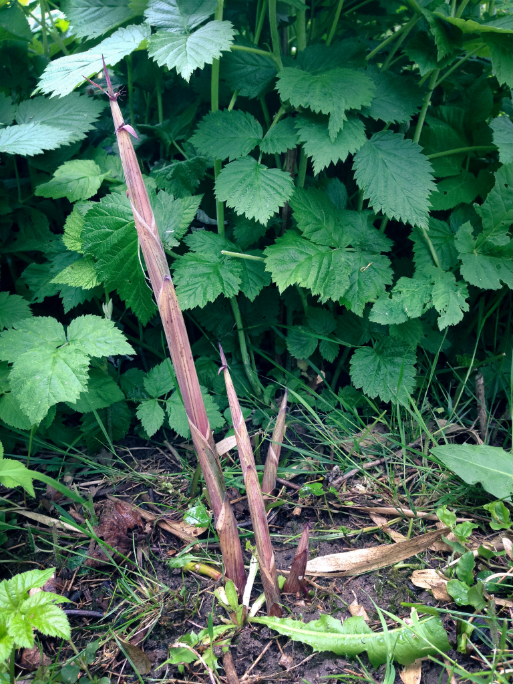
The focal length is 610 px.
1. What's the end-to-end length of the green leaf at pixel [365, 638]?
About 17.0 cm, I think.
2. Does the green leaf at pixel [365, 638] measure wider than 5.9 cm across? Reply YES or NO.
NO.
3. Where along the depth axis is the green leaf at pixel [365, 638], counting from the camera?
I'd say 51.9 cm.
